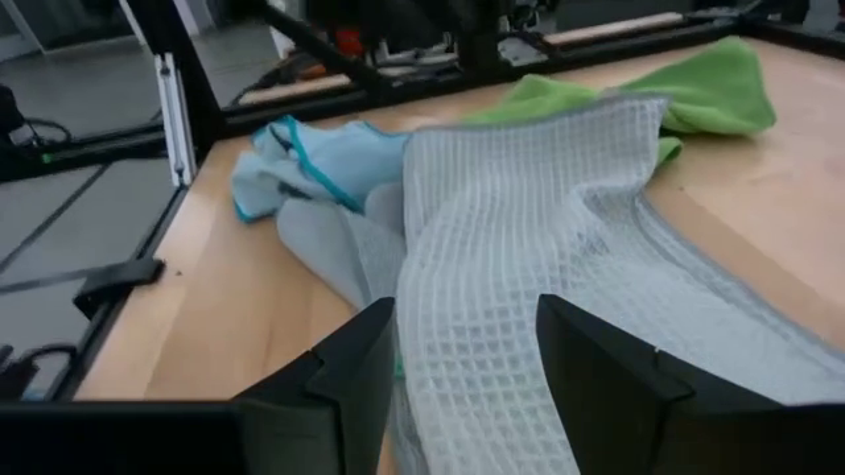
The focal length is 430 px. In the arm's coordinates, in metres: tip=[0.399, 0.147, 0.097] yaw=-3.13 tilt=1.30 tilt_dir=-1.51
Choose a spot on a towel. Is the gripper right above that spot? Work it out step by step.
Towel: at (710, 83)
Spot straight below the gripper: (490, 465)
Offset right in the image ≈ 0.227 m
Offset up in the image ≈ 0.299 m
Image right, in the arm's axes = (cos(yaw), sin(yaw)) = (cos(-3.13), sin(-3.13)) = (-1.000, -0.012)
Image up, in the arm's axes = (-sin(yaw), cos(yaw)) = (0.012, -1.000)
Move = offset right * image right + offset up * image up = 0.227 * (-1.000, -0.012) + 0.299 * (0.012, -1.000) = (-0.223, -0.302) m
New position = tip + move = (0.399, 0.147) + (-0.223, -0.302) = (0.176, -0.155) m
Distance to move = sqrt((-0.223)^2 + (-0.302)^2) = 0.375 m
Lined up (within 0.02 m)? 0.375 >= 0.02, so no
